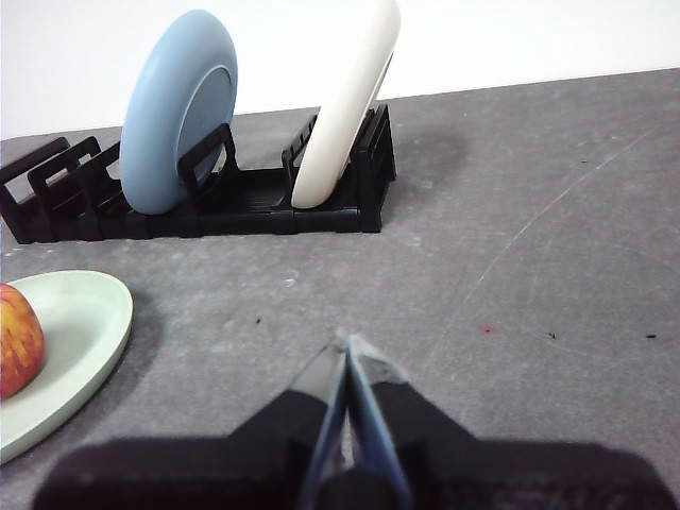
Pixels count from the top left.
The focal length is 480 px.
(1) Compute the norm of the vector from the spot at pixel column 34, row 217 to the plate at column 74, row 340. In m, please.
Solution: 0.224 metres
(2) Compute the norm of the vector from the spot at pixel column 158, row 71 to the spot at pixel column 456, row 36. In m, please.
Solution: 0.466 metres
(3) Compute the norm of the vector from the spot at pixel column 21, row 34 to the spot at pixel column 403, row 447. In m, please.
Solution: 0.998 metres
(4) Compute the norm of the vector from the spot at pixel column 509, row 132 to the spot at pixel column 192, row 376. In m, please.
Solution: 0.439 metres
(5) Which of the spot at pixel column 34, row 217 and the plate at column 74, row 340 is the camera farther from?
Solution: the spot at pixel column 34, row 217
